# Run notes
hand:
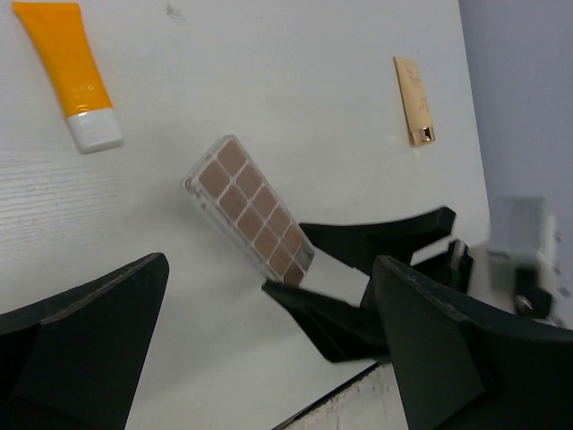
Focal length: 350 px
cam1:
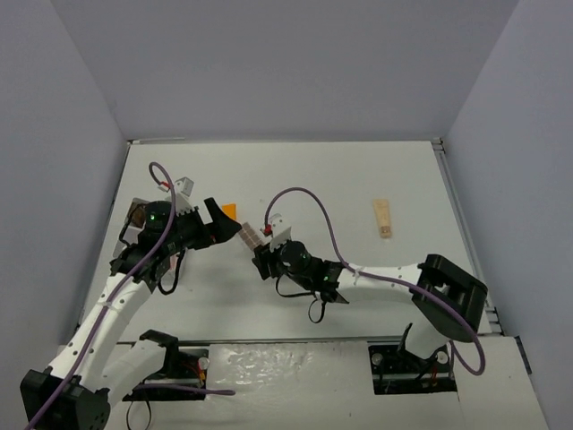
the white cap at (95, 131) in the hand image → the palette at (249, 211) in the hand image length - 15.3 cm.
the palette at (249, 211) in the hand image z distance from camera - 21.1 cm.
